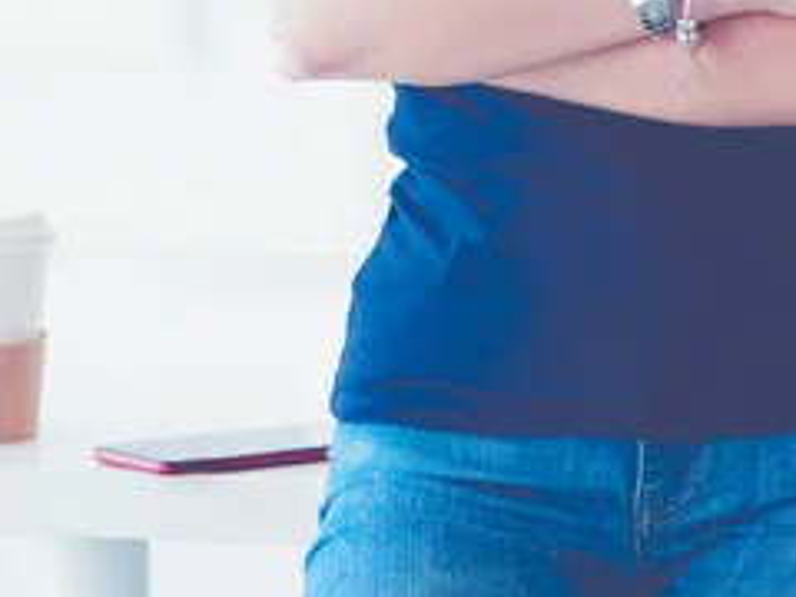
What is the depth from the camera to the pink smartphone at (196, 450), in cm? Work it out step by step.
Edge pixels: (98, 463), (330, 444)
Actual span parallel to the image plane ≈ 13.3 cm
Span in pixels = √((330 − 98)² + (463 − 444)²) = 233 px
Focal length ≈ 6240 px
Depth = focal length × actual span / span in pixels = 6240 × 13.3 / 233 = 356.2 cm
